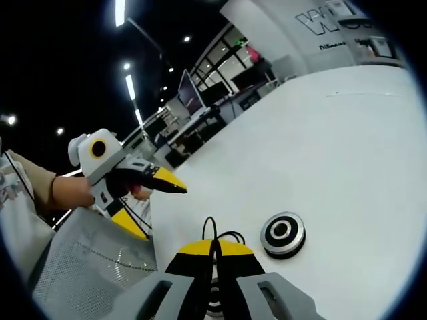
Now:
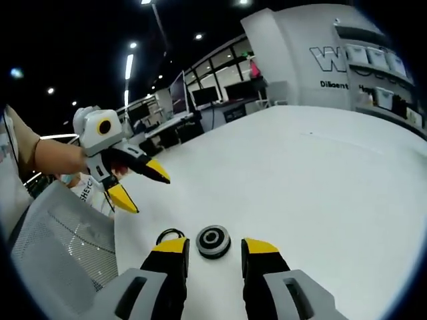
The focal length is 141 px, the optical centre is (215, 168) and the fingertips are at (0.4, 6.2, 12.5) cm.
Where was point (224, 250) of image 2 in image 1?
[299, 245]
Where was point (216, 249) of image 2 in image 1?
[289, 245]
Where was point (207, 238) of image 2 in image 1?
[276, 232]
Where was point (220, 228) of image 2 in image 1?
[291, 216]
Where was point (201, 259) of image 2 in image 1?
[269, 261]
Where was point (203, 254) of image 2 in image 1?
[272, 254]
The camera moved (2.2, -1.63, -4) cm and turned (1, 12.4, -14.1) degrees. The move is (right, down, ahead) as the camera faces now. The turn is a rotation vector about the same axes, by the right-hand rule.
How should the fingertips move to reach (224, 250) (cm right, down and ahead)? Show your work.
In image 1: (299, 245)
Lens distortion: too large to triangulate
Estimated depth ≈ 14.3 cm
Right of the camera ≈ 1.1 cm
Down from the camera ≈ 9.4 cm
Offset = (right, down, depth) − fingertips = (1.1, 9.4, 14.3) − (0.4, 6.2, 12.5) = (0.7, 3.2, 1.8) cm
Is that point where the fingertips would close? no
